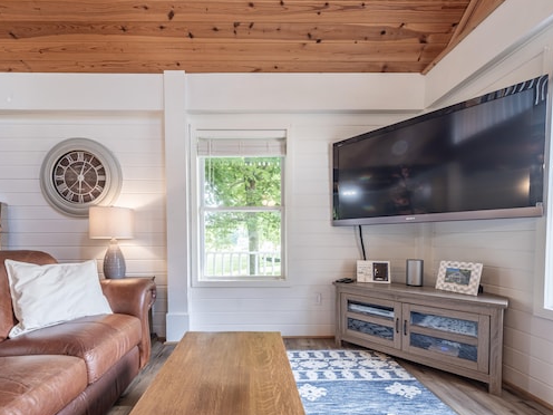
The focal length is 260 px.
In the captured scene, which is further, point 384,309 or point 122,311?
point 384,309

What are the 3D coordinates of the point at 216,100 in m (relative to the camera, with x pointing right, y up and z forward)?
(-0.59, 1.02, 2.53)

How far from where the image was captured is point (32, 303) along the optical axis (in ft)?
4.75

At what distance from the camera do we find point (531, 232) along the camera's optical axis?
6.31 feet

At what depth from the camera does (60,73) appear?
7.59 feet

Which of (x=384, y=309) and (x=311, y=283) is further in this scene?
(x=311, y=283)

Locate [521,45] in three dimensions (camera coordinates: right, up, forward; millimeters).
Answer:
(1589, 1062, 2014)

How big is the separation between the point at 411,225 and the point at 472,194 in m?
0.81

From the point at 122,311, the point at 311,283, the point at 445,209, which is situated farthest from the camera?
the point at 311,283

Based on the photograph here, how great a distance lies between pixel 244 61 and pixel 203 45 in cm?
39

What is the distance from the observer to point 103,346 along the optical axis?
4.36 feet

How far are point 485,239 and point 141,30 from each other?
10.6ft

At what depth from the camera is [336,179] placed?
9.00ft

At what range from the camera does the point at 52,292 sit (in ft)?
5.05

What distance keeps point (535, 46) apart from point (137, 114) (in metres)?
3.05

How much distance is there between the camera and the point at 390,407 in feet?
5.40

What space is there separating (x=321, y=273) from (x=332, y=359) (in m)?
0.80

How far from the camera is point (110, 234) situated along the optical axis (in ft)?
7.00

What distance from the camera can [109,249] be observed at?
7.37 feet

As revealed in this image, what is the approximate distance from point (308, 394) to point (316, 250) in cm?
132

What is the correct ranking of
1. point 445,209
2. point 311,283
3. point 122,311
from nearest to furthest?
point 122,311 → point 445,209 → point 311,283

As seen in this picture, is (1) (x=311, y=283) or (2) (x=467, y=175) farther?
(1) (x=311, y=283)

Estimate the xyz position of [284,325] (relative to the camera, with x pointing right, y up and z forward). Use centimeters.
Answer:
(7, -120, 267)
